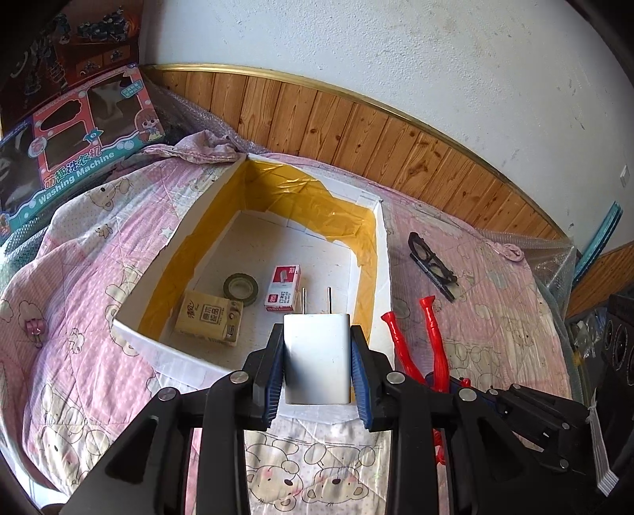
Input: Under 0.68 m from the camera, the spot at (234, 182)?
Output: Yes
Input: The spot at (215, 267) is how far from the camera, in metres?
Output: The spot at (215, 267) sits about 0.335 m away.
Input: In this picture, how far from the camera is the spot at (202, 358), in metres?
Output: It's 0.249 m away.
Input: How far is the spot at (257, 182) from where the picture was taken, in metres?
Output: About 0.373 m.
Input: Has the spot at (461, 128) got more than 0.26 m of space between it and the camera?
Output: Yes
